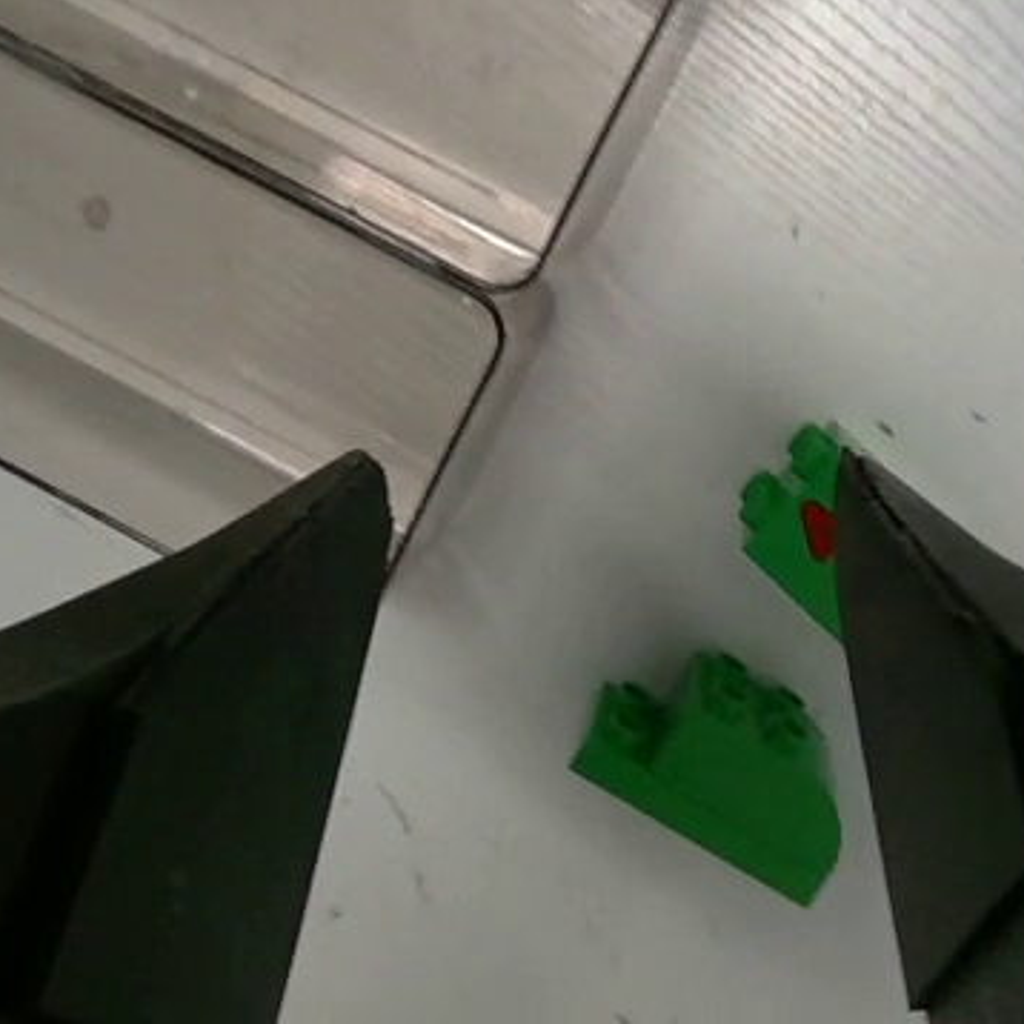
Before I do anything, I need to know how wide the small green studded plastic brick @ (722, 765) is. The real-world width of the small green studded plastic brick @ (722, 765) is close to 0.042 m.
Along whichever side is longest, how long is the small green studded plastic brick @ (722, 765)? The physical length of the small green studded plastic brick @ (722, 765) comes to roughly 0.063 m.
From this vantage point, how far off is the small green studded plastic brick @ (722, 765)? The depth of the small green studded plastic brick @ (722, 765) is 0.250 m.
